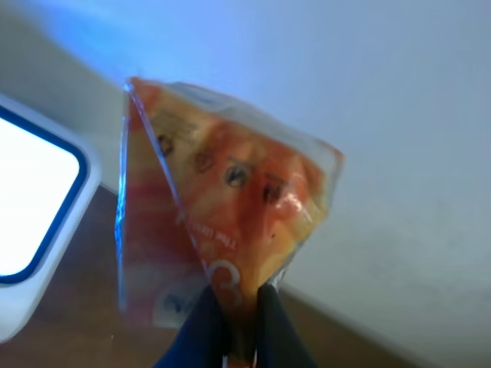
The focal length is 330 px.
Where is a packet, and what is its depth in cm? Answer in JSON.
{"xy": [228, 177], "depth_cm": 7.7}
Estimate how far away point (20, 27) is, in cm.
18.7
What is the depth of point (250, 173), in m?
0.077
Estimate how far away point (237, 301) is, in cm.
7.8
